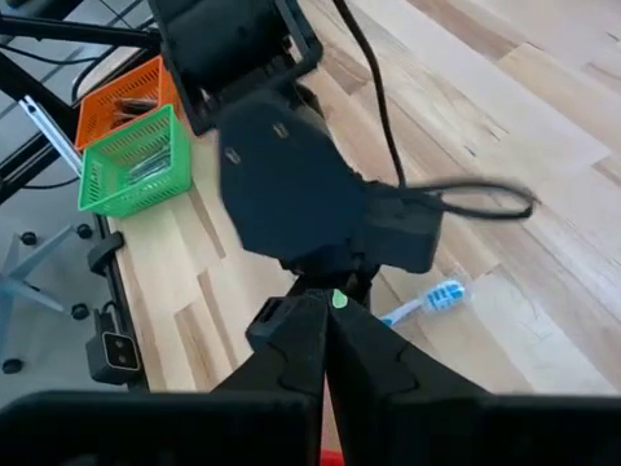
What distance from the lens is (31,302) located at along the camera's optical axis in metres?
1.79

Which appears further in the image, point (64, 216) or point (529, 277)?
point (64, 216)

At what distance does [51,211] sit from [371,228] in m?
2.24

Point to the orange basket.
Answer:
[110,117]

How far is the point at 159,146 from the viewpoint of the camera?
0.58 m

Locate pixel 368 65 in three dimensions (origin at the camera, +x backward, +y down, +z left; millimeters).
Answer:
(-517, -204, -69)

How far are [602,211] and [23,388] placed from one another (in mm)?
1969

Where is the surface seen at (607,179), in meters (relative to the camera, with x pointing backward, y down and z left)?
(-0.364, -0.045, -0.248)

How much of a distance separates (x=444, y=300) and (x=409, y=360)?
31.1 cm

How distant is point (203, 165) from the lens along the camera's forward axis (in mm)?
552

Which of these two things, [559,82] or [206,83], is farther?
[559,82]

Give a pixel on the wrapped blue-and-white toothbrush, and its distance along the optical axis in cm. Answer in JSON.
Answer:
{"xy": [427, 300], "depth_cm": 37.1}

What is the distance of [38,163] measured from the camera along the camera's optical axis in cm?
69.4

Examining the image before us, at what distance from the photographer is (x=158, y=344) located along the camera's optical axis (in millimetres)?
460

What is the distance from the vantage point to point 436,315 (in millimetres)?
367

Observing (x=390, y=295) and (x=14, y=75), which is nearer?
(x=390, y=295)

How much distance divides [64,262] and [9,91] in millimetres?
1447

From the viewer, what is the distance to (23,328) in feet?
5.71

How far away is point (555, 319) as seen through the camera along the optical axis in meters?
0.33
